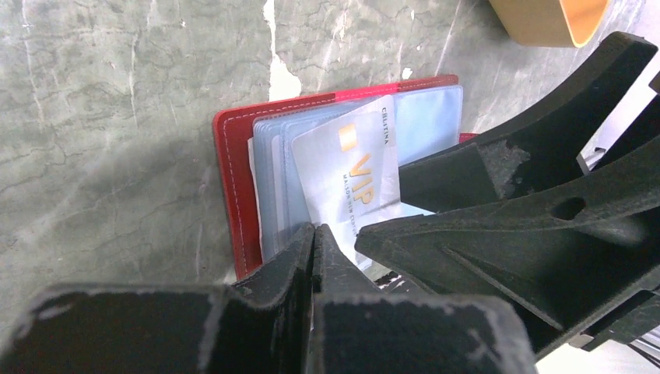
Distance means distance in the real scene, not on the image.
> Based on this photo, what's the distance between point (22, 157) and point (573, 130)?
about 19.5 centimetres
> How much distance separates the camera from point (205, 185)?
about 12.9 centimetres
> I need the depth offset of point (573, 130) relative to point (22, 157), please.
about 4.8 centimetres
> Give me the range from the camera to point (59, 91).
about 9.3 centimetres
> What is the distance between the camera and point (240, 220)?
about 14.0 centimetres
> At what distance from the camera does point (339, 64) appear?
about 15.2 centimetres
